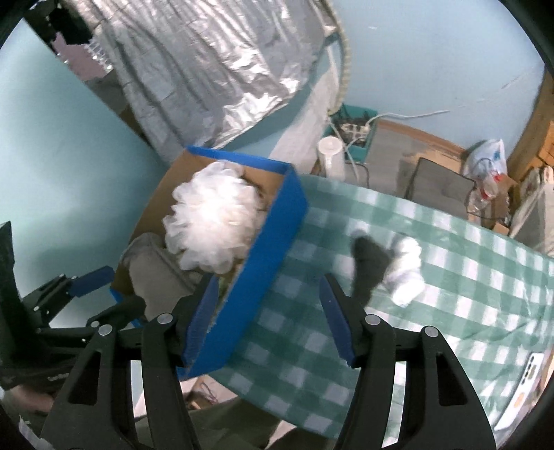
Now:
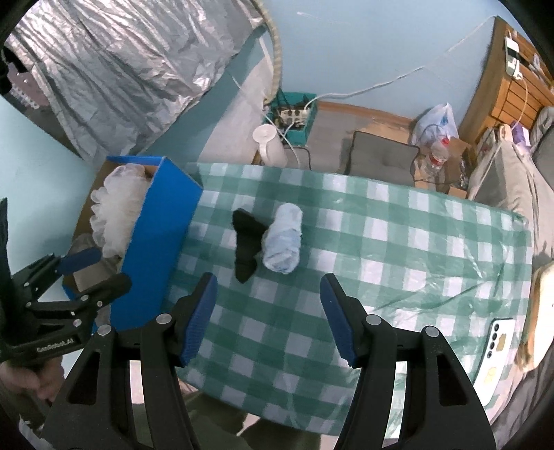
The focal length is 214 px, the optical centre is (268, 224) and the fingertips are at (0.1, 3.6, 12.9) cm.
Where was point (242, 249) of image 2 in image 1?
[364, 280]
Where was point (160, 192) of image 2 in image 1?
[282, 205]
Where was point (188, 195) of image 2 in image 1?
[298, 211]
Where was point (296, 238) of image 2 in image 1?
[422, 275]
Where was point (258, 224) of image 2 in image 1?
[384, 256]
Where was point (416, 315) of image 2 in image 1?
[484, 346]
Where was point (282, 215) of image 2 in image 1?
[410, 250]
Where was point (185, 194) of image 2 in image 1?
[297, 210]
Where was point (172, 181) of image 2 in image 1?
[292, 194]
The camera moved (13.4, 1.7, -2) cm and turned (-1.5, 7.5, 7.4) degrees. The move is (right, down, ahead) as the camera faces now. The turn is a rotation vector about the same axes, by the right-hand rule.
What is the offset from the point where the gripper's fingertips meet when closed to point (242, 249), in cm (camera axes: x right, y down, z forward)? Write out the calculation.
Same point in image 1: (364, 280)
Lens distortion: too large to triangulate
Estimated depth ~ 28.5 cm
Right of the camera = (x - centre x) * depth / focal length = (242 - 268) * 28.5 / 214 = -3.5 cm
Down from the camera = (y - centre y) * depth / focal length = (249 - 224) * 28.5 / 214 = 3.3 cm
From the fingertips = (right, down, depth) - fingertips = (-3.5, 3.3, 28.5) - (0.1, 3.6, 12.9) = (-3.6, -0.3, 15.6) cm
Between the fingers? no
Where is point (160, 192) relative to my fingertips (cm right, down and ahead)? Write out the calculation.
Same point in image 1: (282, 205)
Lens distortion: too large to triangulate
Estimated depth ~ 28.1 cm
Right of the camera ~ -15.7 cm
Down from the camera ~ -4.6 cm
From the fingertips = (right, down, depth) - fingertips = (-15.7, -4.6, 28.1) - (0.1, 3.6, 12.9) = (-15.8, -8.2, 15.2) cm
Between the fingers? no
